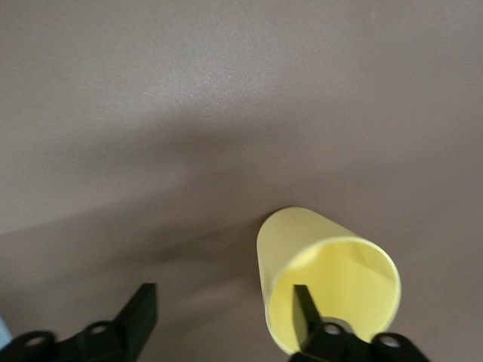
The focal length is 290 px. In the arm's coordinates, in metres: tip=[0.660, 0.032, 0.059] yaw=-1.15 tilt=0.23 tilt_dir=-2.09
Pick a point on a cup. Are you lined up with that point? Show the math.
Cup: at (351, 277)
Where the gripper would land: (218, 241)
Offset right in the picture ≈ 0.088 m
Offset up in the picture ≈ -0.013 m
Picture right, in the arm's axes = (cos(yaw), sin(yaw)) = (cos(-1.15), sin(-1.15)) = (0.408, -0.913)
Picture up, in the arm's axes = (-sin(yaw), cos(yaw)) = (0.913, 0.408)
Move = offset right * picture right + offset up * picture up = 0.088 * (0.408, -0.913) + (-0.013) * (0.913, 0.408) = (0.024, -0.086) m
New position = tip + move = (0.660, 0.032) + (0.024, -0.086) = (0.684, -0.054) m
Distance to move = sqrt(0.024^2 + (-0.086)^2) = 0.089 m
Lined up (within 0.02 m)? 0.089 >= 0.02, so no
